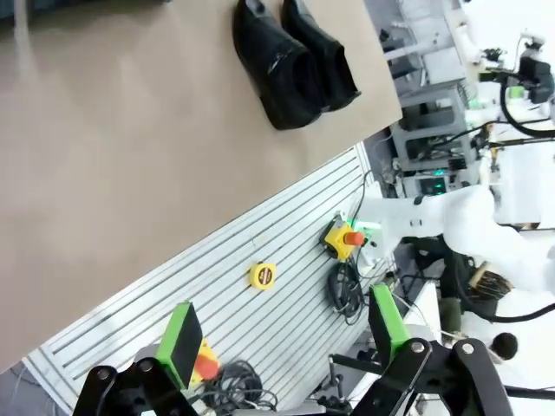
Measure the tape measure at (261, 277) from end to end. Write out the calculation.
Actual span ≈ 5.7 cm
Edges: (261, 289), (263, 263)
Apparent span = sqrt((263 - 261)^2 + (289 - 263)^2) = 26 px
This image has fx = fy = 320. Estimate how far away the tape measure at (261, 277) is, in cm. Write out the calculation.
Distance = focal length * actual span / apparent span = 320 * 5.7 / 26 = 70.2 cm
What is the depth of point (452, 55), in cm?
311.4
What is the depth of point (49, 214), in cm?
30.7
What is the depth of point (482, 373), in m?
0.074
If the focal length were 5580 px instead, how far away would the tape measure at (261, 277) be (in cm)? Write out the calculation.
Distance = focal length * actual span / apparent span = 5580 * 5.7 / 26 = 1223.3 cm
